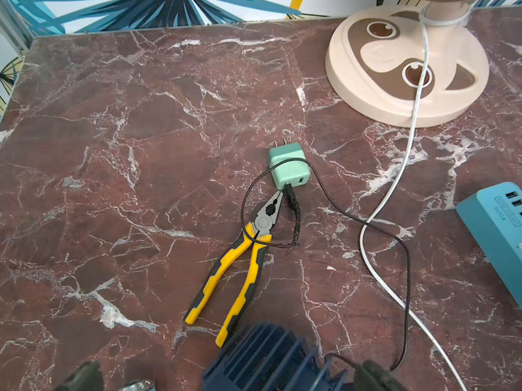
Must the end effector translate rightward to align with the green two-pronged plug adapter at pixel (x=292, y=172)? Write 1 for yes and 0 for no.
1
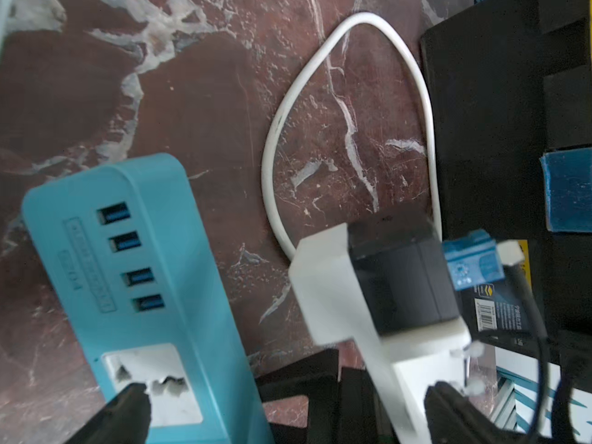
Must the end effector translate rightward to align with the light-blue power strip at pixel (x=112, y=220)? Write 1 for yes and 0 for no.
0
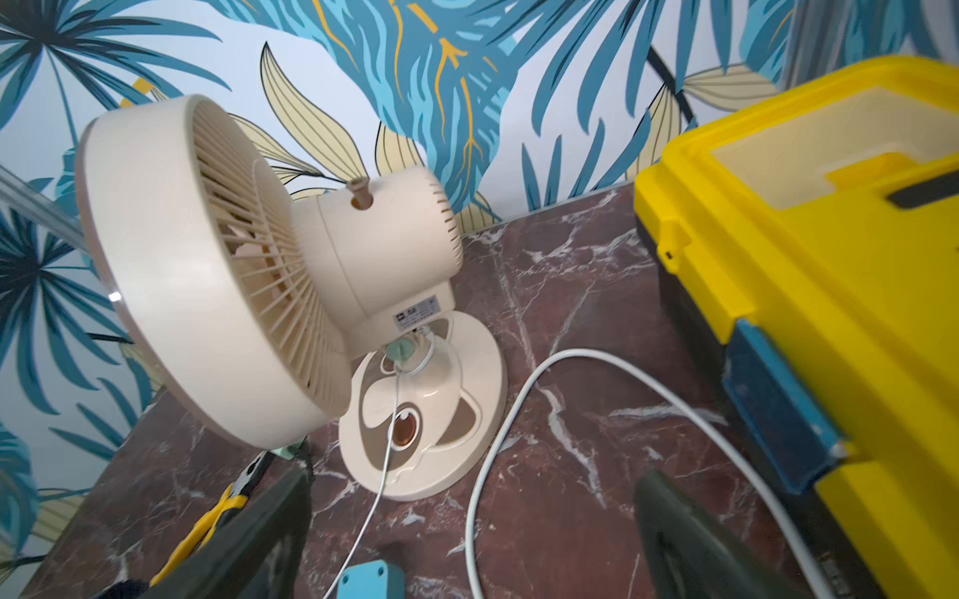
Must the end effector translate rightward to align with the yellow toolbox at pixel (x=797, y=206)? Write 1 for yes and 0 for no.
1
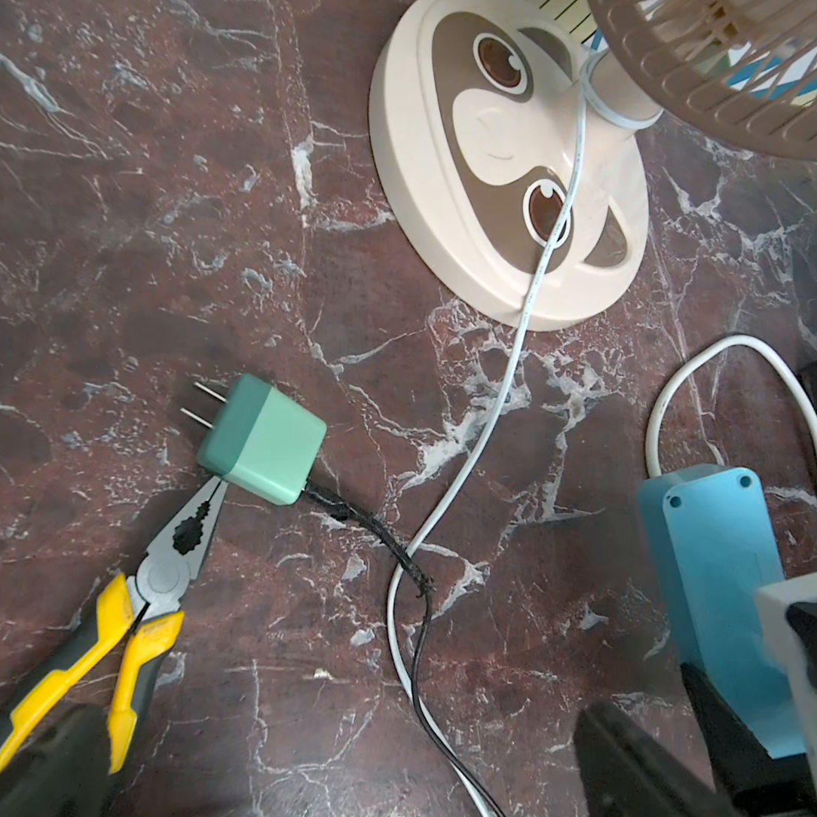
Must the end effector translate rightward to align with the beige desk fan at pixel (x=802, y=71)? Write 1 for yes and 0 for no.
1
